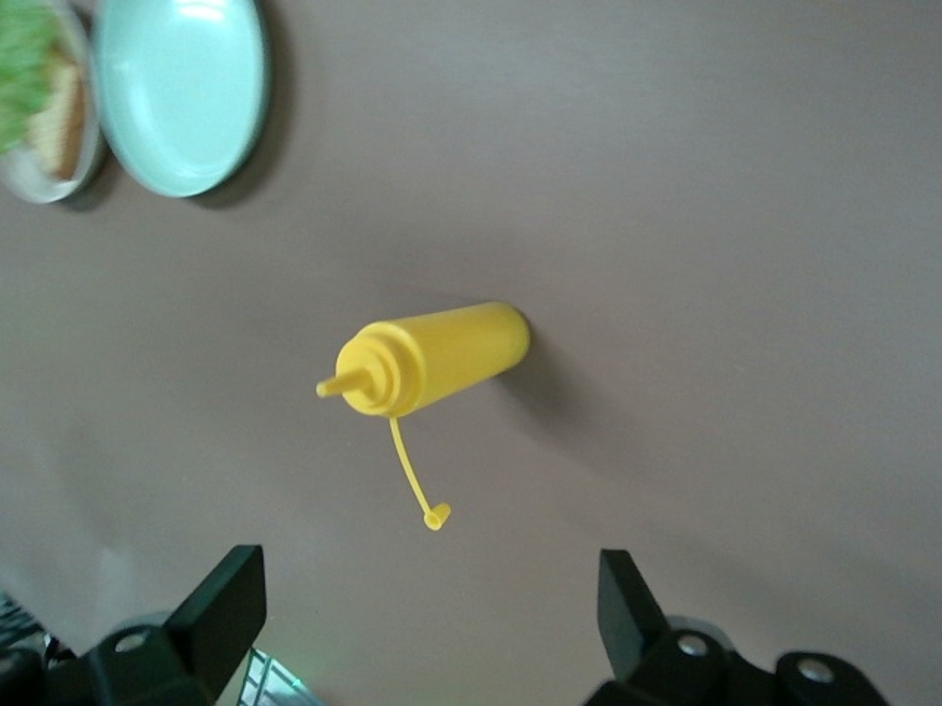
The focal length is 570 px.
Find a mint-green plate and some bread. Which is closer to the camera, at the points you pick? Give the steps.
Mint-green plate: pixel (181, 65), depth: about 47.9 cm
Bread: pixel (53, 133), depth: about 55.0 cm
Depths: 47.9 < 55.0
Answer: mint-green plate
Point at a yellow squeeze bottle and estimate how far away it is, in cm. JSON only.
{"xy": [404, 364], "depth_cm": 26.4}
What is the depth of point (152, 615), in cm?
67.0
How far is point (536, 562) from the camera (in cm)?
41.7
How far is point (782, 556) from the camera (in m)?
0.33
